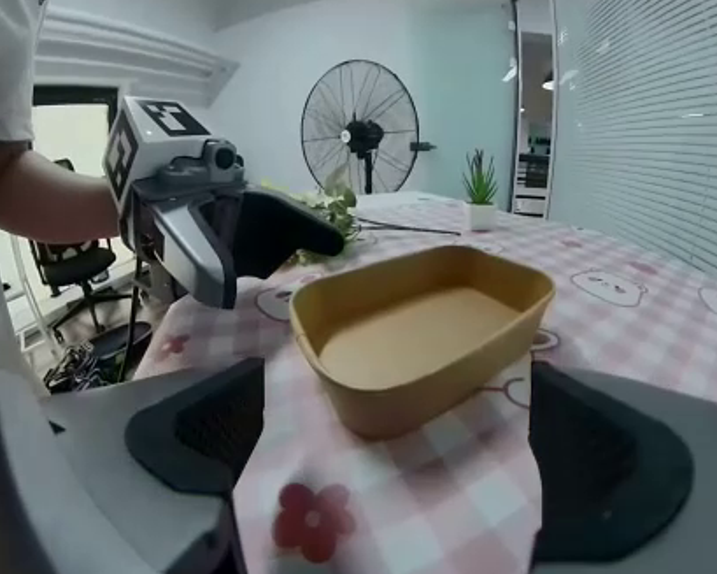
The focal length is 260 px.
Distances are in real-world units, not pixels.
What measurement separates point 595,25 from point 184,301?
1.454m

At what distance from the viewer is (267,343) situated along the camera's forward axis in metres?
0.206

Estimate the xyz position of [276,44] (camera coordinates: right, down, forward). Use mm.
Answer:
(-890, -2284, 1887)

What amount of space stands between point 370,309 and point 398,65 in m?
2.367

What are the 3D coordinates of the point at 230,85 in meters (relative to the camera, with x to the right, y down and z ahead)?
(-1.456, -2.073, 2.217)

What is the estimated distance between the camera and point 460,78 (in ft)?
5.260

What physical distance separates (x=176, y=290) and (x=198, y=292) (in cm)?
10.6

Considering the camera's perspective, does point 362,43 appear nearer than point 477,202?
No

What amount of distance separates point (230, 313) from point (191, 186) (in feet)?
0.393

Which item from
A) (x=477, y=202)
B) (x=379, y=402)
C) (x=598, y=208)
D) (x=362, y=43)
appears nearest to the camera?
(x=379, y=402)

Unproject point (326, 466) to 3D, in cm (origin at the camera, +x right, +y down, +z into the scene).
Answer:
(-1.6, 8.6, 12.1)

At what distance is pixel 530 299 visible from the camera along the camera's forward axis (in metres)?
0.181

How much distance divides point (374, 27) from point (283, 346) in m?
2.621

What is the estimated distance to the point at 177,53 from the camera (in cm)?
159.3

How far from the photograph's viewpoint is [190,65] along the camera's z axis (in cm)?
189.9

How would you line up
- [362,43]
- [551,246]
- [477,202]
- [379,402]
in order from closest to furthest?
[379,402] < [551,246] < [477,202] < [362,43]

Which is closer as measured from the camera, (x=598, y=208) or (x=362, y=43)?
(x=598, y=208)

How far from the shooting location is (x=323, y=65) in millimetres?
1870

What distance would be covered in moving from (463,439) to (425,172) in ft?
7.454

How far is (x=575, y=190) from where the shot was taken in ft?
2.873

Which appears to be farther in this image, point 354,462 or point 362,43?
point 362,43

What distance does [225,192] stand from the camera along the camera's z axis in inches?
7.94

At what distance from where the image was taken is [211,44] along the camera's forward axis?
6.566ft
